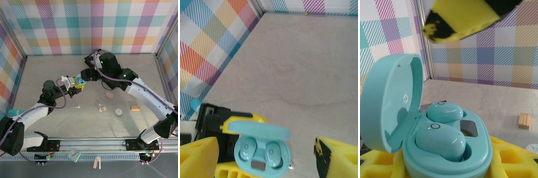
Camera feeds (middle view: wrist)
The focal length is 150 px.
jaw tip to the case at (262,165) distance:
6.2 cm
